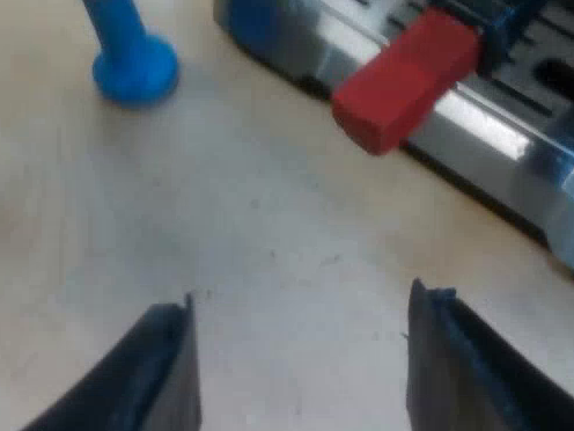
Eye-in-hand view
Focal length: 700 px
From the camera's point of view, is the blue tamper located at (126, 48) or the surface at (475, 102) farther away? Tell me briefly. The blue tamper located at (126, 48).
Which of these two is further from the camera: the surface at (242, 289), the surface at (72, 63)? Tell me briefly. the surface at (72, 63)
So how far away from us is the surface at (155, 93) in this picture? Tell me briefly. About 408 mm from the camera.
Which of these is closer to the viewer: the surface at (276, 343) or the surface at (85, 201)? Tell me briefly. The surface at (276, 343), it seems.
